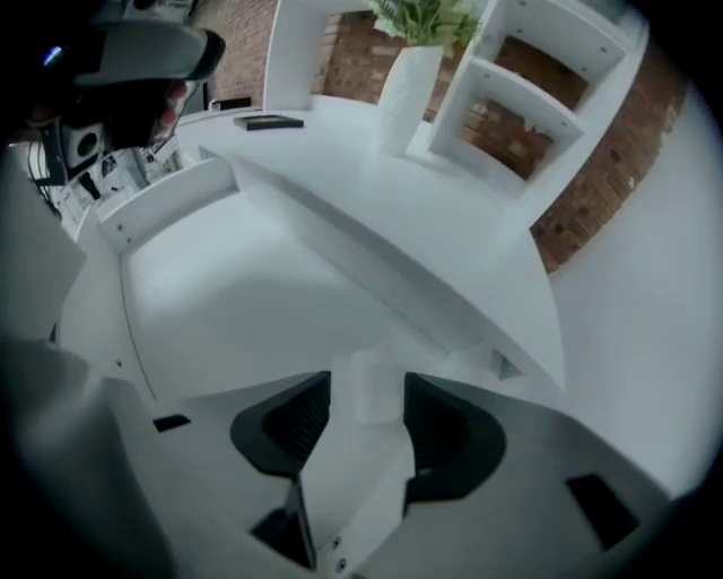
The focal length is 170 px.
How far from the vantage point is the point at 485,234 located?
0.516 feet

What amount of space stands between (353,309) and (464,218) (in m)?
0.158

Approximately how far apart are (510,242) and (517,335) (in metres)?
0.145

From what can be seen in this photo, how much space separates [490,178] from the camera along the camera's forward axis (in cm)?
36.8

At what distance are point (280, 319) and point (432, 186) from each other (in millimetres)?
239

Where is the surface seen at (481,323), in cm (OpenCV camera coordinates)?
(7.5, 2.3, 9.6)

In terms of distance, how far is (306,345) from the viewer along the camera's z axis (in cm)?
15.3

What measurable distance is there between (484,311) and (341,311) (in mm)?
129

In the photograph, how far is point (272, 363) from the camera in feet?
0.452

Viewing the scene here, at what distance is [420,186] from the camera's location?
0.596ft

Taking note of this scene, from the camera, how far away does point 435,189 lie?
0.622 feet

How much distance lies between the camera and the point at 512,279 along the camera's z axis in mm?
124

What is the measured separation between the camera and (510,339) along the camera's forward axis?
0.282 ft

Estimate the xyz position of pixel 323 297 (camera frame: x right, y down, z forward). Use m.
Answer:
(-0.043, 0.010, 0.180)

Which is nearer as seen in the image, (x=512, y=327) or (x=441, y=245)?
(x=512, y=327)

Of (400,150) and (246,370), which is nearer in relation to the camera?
(246,370)

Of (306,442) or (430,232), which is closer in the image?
(306,442)

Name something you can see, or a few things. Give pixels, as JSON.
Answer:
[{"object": "open white desk drawer", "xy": [215, 305]}, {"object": "small white block", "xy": [366, 397]}]
